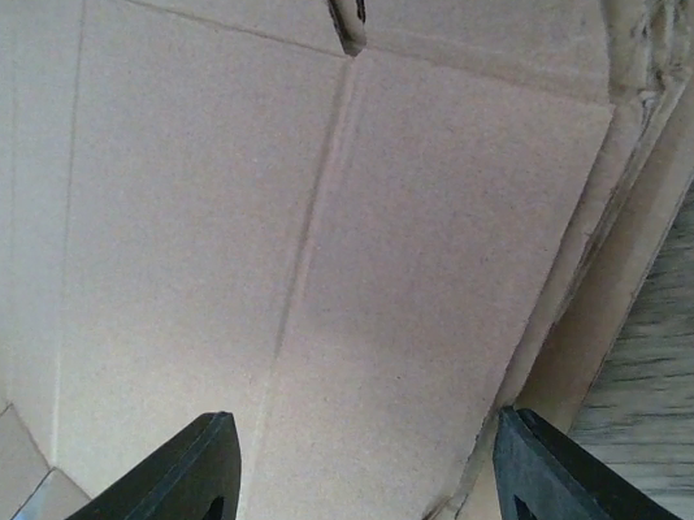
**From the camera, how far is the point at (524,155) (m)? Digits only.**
0.085

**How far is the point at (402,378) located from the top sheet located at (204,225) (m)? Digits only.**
0.065

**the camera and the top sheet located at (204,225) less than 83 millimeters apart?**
no

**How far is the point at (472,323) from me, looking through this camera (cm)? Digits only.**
9.5

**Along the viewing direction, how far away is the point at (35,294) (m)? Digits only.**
0.197

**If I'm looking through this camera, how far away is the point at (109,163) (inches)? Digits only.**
6.0

